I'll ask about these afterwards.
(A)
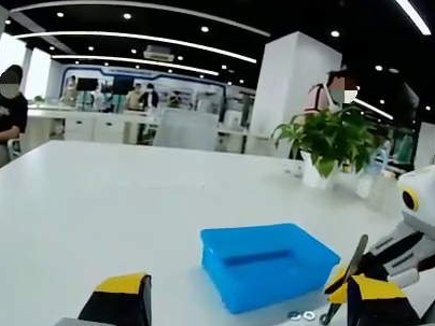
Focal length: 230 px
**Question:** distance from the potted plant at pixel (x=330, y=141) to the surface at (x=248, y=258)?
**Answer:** Roughly 50.7 cm.

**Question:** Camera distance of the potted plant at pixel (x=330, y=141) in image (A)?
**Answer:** It's 66.3 cm away.

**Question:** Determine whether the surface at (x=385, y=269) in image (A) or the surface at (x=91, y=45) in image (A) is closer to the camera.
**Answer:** the surface at (x=385, y=269) in image (A)

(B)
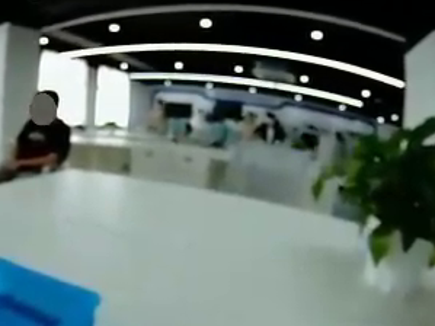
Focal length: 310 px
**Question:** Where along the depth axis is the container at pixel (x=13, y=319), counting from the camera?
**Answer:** Approximately 25.7 cm.

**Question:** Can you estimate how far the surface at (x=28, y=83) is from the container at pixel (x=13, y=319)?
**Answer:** That's roughly 403.6 cm.

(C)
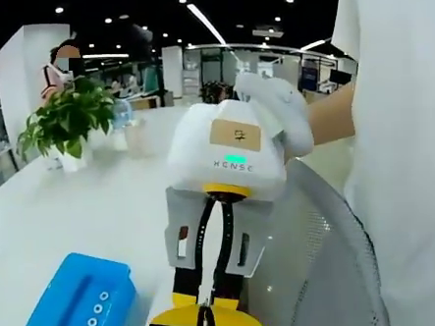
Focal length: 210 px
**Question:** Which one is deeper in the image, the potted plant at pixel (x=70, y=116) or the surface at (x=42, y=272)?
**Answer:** That would be the potted plant at pixel (x=70, y=116).

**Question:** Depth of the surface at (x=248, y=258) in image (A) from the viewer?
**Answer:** Approximately 33.6 cm.

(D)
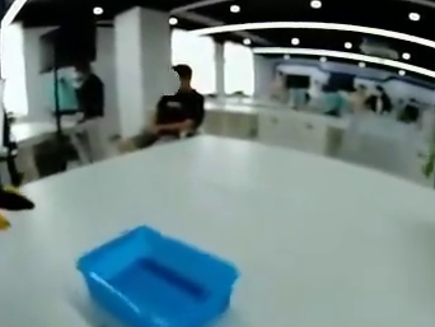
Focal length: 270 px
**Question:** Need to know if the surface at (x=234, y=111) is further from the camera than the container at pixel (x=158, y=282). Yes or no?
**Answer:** Yes

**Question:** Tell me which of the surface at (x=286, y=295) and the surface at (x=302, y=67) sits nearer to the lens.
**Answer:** The surface at (x=286, y=295) is closest.

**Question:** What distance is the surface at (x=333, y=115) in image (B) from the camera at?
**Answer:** I'd estimate 502.9 cm.

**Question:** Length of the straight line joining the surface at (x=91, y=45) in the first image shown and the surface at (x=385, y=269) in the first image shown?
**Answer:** It comes to 628.1 cm.

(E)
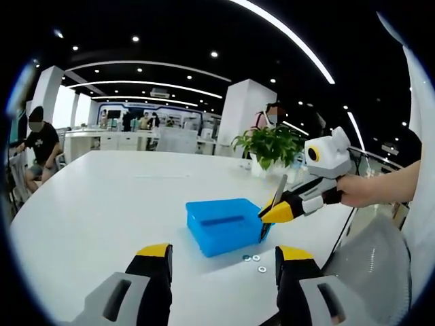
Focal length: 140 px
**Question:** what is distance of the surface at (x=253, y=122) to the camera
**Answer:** It's roughly 304.1 cm from the lens.

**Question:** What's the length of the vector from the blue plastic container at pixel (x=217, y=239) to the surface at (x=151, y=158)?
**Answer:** It comes to 77.7 cm.

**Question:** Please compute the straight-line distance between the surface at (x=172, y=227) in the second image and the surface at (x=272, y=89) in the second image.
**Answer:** That's roughly 487.6 cm.

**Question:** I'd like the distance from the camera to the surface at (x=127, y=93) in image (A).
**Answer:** Close to 484.6 cm.

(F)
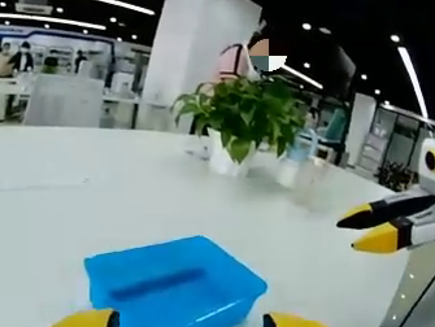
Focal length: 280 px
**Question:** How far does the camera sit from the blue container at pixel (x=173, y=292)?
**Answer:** I'd estimate 30.7 cm.

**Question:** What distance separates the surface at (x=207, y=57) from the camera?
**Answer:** It's about 300.1 cm away.

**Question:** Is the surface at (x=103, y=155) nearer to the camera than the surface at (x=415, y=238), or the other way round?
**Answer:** The surface at (x=415, y=238) is in front.

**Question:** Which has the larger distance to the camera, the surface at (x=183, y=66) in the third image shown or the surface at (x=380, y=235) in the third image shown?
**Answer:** The surface at (x=183, y=66) in the third image shown, it's more distant.

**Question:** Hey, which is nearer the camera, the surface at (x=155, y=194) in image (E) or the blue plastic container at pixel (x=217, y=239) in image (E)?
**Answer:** I'd say the blue plastic container at pixel (x=217, y=239) in image (E).

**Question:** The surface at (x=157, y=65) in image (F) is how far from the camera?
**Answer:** Depth: 329.0 cm.

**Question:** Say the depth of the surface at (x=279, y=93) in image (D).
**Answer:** Around 536.8 cm.

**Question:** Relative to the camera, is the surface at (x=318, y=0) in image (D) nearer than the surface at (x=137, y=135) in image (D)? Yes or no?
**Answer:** No

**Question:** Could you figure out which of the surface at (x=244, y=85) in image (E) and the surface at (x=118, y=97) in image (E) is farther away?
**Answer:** The surface at (x=118, y=97) in image (E) is farther.

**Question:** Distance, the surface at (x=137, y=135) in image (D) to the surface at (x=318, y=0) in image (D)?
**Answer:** Looks like 324.3 cm.

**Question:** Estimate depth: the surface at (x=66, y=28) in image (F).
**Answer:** It's 418.0 cm away.

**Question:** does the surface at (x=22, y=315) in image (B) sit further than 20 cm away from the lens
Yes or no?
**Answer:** Yes

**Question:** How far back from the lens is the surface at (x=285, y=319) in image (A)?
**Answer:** Estimated at 21.8 cm.

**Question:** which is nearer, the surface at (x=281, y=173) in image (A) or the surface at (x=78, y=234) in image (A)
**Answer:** The surface at (x=78, y=234) in image (A).

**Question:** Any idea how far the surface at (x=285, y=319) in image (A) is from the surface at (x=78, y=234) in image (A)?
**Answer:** They're about 34.0 cm apart.

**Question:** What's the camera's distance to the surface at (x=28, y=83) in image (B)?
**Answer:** 342.2 cm from the camera.

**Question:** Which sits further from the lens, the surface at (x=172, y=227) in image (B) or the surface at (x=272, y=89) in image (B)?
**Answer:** I'd go with the surface at (x=272, y=89) in image (B).

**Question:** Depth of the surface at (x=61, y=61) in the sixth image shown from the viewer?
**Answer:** About 415.4 cm.

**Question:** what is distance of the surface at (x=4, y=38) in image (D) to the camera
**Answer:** Around 277.4 cm.

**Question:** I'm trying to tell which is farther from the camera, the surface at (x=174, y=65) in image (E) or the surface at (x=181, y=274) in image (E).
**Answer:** The surface at (x=174, y=65) in image (E), it's more distant.

